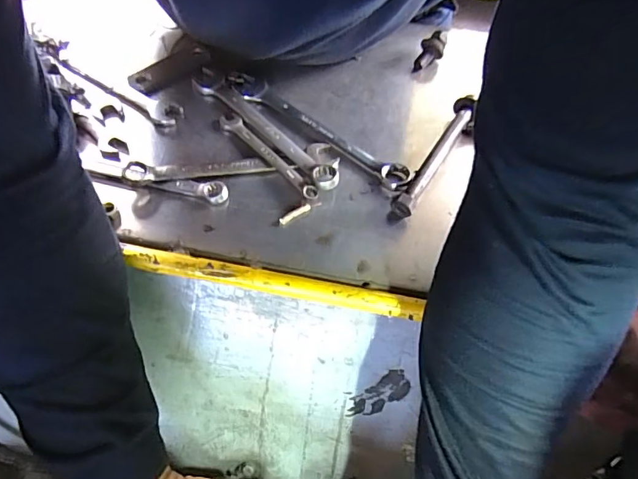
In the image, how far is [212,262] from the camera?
13.11 inches

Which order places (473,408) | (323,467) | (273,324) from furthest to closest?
(323,467) → (273,324) → (473,408)

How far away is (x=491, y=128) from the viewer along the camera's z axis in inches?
10.13

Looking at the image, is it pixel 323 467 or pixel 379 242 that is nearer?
pixel 379 242

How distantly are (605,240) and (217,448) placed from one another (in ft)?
1.113

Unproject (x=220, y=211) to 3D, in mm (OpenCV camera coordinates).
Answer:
(-77, -22, 366)

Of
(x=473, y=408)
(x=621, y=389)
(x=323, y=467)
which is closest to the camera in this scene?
(x=473, y=408)

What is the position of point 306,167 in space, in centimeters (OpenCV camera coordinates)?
(-1.1, -5.7, 38.0)

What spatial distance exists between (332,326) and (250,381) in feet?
0.280

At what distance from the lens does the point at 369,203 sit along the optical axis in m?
0.380

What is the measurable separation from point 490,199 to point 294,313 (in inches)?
6.68

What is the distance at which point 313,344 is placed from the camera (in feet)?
1.218

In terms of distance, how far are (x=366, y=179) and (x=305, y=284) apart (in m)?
0.113

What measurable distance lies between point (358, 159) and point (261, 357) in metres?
0.182

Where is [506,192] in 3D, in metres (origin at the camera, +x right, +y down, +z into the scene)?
(0.099, -0.025, 0.257)

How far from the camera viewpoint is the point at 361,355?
0.372 m

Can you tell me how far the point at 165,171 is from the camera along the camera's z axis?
1.191 ft

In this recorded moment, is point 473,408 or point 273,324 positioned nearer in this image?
point 473,408

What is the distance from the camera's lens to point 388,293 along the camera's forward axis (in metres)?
0.336

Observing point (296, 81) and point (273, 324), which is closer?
point (273, 324)

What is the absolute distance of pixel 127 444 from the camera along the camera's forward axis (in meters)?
0.289

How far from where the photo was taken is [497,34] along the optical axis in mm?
245

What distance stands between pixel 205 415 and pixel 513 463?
242 mm
